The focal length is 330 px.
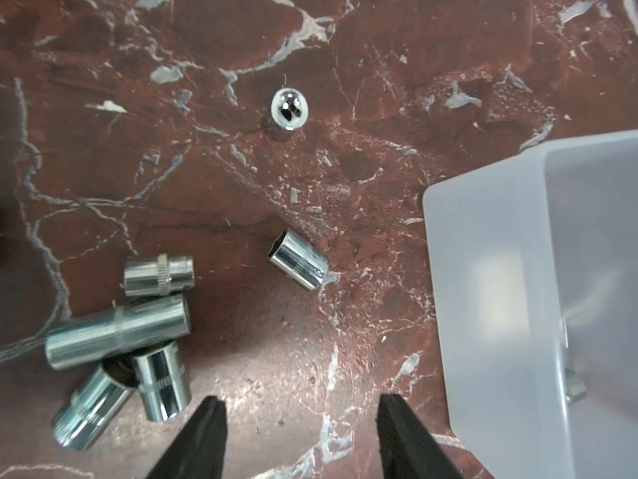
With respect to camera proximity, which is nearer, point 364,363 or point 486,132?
point 364,363

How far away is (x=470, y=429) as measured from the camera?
0.566 ft

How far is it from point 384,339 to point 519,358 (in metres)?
0.06

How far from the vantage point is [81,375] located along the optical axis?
130 mm

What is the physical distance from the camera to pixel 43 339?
12.5 cm

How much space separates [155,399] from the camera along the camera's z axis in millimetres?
126

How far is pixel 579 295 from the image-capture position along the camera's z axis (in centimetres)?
20.9

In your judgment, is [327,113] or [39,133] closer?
[39,133]

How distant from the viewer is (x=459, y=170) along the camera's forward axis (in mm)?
191

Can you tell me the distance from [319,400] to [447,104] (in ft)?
0.54

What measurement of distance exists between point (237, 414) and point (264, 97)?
0.456ft

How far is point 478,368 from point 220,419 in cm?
12.0

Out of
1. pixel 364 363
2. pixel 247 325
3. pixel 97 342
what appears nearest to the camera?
pixel 97 342

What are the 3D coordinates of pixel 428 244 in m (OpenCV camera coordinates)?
(0.058, 0.002, 0.180)

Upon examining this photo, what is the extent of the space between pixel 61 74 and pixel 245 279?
0.11 m

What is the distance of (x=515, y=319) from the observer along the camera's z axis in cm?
13.1

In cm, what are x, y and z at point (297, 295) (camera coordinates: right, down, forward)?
(-1.1, 2.5, 16.0)

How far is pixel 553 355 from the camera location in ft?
0.39

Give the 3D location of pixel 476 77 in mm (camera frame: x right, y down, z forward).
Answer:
(92, -90, 193)

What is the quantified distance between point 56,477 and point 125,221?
3.88 inches

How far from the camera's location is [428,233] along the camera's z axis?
0.584 feet

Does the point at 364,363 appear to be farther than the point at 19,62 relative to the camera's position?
Yes

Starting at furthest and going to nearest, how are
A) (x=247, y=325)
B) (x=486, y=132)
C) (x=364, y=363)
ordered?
(x=486, y=132) → (x=364, y=363) → (x=247, y=325)
